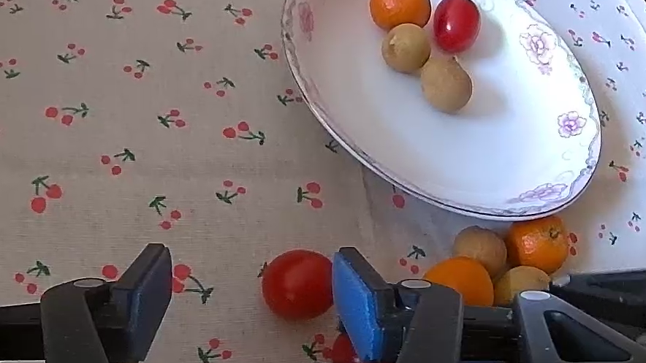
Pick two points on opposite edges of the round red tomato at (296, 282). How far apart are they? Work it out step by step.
Actual size ≈ 2.6 cm
Opposite edges: (295, 250), (298, 319)
Size in the image = √((298 - 295)² + (319 - 250)²) = 69 px
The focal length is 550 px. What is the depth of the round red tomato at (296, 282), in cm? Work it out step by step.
Depth = focal length × actual size / size in the image = 550 × 2.6 / 69 = 20.7 cm
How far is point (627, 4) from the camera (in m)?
0.396
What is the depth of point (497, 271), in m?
0.215
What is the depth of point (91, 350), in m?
0.078
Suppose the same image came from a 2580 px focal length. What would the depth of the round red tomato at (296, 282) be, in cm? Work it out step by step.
Depth = focal length × actual size / size in the image = 2580 × 2.6 / 69 = 97.2 cm
